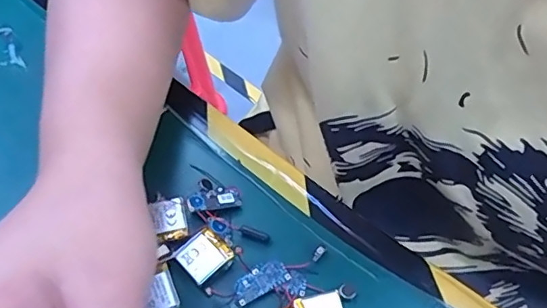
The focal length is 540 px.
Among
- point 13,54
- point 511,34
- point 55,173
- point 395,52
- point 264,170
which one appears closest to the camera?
point 55,173

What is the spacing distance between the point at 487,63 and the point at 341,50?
6.6 cm

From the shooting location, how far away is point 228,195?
0.933ft

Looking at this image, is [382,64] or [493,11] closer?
[493,11]

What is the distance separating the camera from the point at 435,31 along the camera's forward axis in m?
0.242

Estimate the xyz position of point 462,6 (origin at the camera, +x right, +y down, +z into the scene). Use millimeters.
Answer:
(79, -61, 230)

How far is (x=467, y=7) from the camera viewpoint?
9.03 inches

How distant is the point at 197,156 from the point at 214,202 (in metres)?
0.036

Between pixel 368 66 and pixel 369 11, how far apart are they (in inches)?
1.06

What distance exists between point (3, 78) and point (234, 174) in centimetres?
16.4

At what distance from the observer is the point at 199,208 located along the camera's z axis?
27.8cm

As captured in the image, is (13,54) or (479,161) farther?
(13,54)

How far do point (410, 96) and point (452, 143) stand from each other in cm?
3.1

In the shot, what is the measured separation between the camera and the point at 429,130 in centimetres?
27.0

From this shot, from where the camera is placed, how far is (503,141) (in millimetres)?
246

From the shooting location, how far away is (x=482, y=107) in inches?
9.78

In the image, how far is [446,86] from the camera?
0.834 ft

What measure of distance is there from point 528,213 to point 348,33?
0.117 m

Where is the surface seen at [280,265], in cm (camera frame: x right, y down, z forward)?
(0.4, 5.5, 26.3)

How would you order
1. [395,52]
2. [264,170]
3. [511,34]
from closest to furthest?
1. [511,34]
2. [395,52]
3. [264,170]

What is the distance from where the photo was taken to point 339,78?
271 mm

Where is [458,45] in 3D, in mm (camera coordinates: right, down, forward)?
(81, -47, 241)

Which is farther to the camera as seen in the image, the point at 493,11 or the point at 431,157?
the point at 431,157
